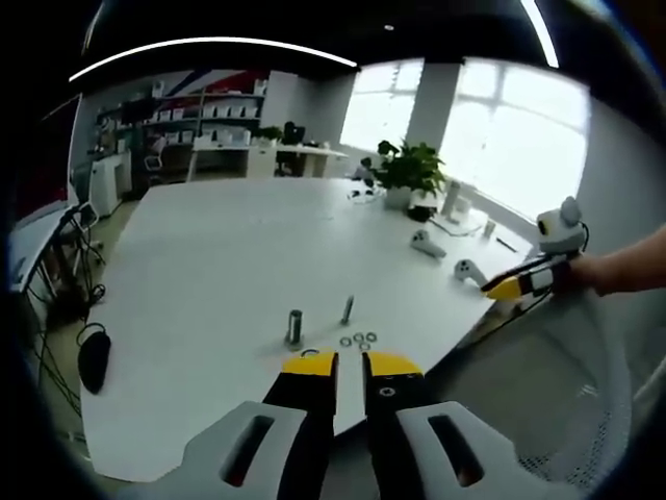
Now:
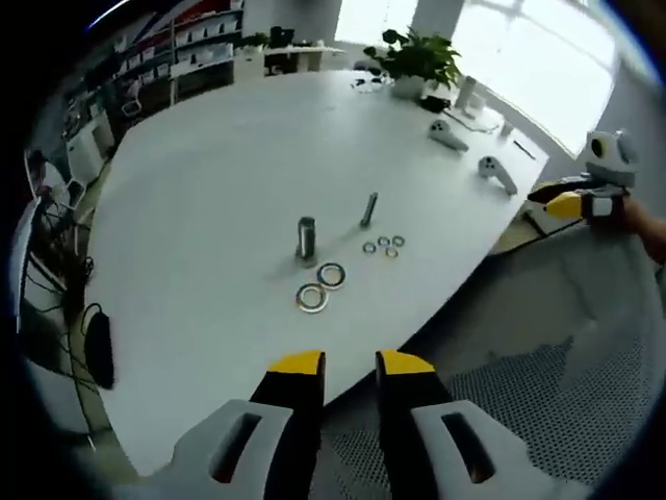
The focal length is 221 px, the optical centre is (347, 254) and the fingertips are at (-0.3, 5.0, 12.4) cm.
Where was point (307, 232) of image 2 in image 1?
[295, 322]
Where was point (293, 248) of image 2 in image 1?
[284, 333]
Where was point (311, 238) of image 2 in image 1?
[298, 327]
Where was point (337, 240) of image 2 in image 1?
[320, 331]
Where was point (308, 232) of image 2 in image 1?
[296, 322]
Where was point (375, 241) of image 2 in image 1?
[351, 336]
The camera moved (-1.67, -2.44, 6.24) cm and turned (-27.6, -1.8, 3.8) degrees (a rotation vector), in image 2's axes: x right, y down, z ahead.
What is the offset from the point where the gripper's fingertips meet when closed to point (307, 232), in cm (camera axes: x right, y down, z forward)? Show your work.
Same point in image 1: (295, 322)
Lens distortion: too large to triangulate
Estimated depth ≈ 22.6 cm
Right of the camera = (x - centre x) * depth / focal length = (307 - 347) * 22.6 / 221 = -4.1 cm
Down from the camera = (y - centre y) * depth / focal length = (232 - 254) * 22.6 / 221 = -2.2 cm
From the fingertips = (right, down, depth) - fingertips = (-4.1, -2.2, 22.6) - (-0.3, 5.0, 12.4) = (-3.8, -7.2, 10.2) cm
Would closing now pinch that exact spot? no
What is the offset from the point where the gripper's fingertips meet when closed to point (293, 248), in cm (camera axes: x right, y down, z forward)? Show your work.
Same point in image 1: (284, 333)
Lens distortion: too large to triangulate
Estimated depth ≈ 28.3 cm
Right of the camera = (x - centre x) * depth / focal length = (293 - 347) * 28.3 / 221 = -6.9 cm
Down from the camera = (y - centre y) * depth / focal length = (248 - 254) * 28.3 / 221 = -0.8 cm
From the fingertips = (right, down, depth) - fingertips = (-6.9, -0.8, 28.3) - (-0.3, 5.0, 12.4) = (-6.6, -5.8, 15.9) cm
Would closing now pinch that exact spot? no
